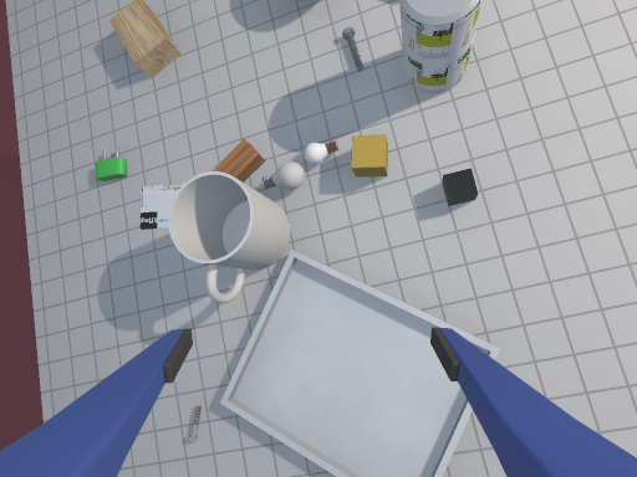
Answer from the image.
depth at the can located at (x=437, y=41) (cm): 34.3
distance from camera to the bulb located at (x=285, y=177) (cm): 43.3
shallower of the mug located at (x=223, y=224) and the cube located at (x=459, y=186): cube
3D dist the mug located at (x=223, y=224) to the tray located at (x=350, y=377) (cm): 21.9
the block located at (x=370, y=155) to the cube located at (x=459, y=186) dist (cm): 9.2
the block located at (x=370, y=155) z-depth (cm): 40.9
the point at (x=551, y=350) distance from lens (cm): 37.8
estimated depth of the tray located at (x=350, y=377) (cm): 41.5
